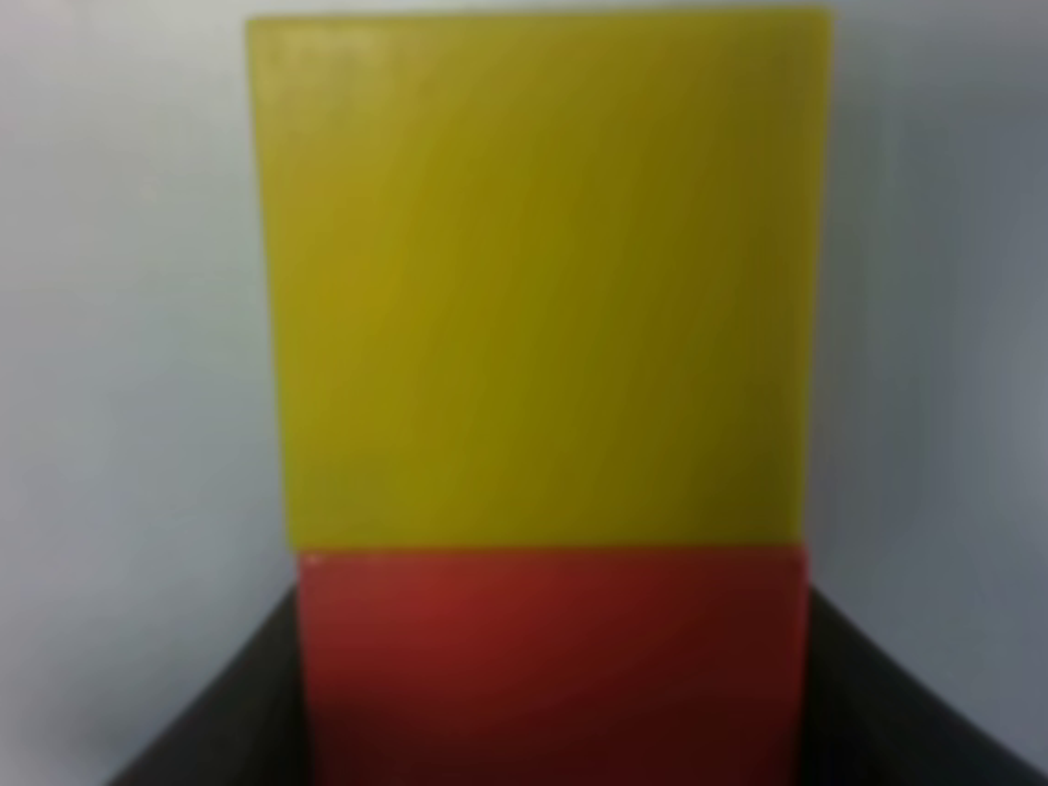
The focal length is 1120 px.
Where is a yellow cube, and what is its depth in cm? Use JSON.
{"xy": [538, 271], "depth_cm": 9.6}
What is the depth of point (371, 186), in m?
0.095
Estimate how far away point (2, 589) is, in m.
0.137
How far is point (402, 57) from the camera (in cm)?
9.1
